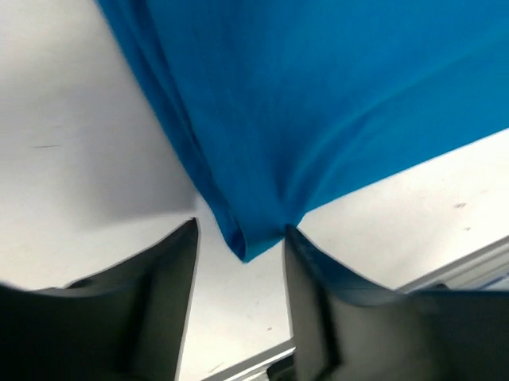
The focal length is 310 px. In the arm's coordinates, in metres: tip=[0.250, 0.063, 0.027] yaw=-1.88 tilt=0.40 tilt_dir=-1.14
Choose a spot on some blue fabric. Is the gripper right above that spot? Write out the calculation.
Blue fabric: pixel (292, 103)
Where the gripper would land: (235, 216)
Error right in the picture ≈ 0.030 m
Error up in the picture ≈ 0.053 m
Picture right, in the arm's axes = (cos(yaw), sin(yaw)) = (cos(-1.88), sin(-1.88)) = (-0.304, -0.953)
Picture up, in the arm's axes = (-sin(yaw), cos(yaw)) = (0.953, -0.304)
Move = error right × picture right + error up × picture up = 0.030 × (-0.304, -0.953) + 0.053 × (0.953, -0.304) = (0.041, -0.045) m
Goal = tip + move = (0.250, 0.063) + (0.041, -0.045) = (0.291, 0.018) m
Length of the move = √(0.041² + (-0.045)²) = 0.061 m
Lined up (within 0.02 m)? 0.061 ≥ 0.02, so no
